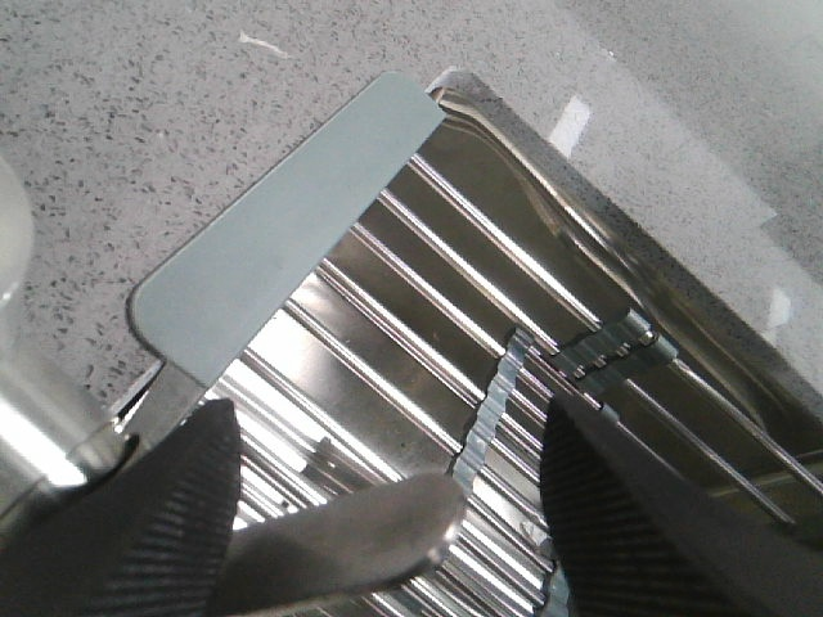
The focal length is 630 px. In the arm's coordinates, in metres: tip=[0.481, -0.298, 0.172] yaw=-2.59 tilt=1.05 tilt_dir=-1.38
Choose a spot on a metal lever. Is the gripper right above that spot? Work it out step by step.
Metal lever: at (349, 534)
Where the gripper would land: (232, 522)
Offset right in the picture: about -0.014 m, after correcting for the viewing angle (in raw pixels, the point is right of the landing spot)
Offset up in the picture: about -0.019 m
Picture right, in the arm's axes = (cos(yaw), sin(yaw)) = (cos(-2.59), sin(-2.59)) = (-0.852, -0.524)
Picture up, in the arm's axes = (-sin(yaw), cos(yaw)) = (0.524, -0.852)
Move = offset right * picture right + offset up * picture up = -0.014 * (-0.852, -0.524) + (-0.019) * (0.524, -0.852) = (0.002, 0.024) m
New position = tip + move = (0.481, -0.298) + (0.002, 0.024) = (0.483, -0.274) m
Distance to move = sqrt(0.002^2 + 0.024^2) = 0.024 m
Lined up (within 0.02 m)? 0.024 >= 0.02, so no
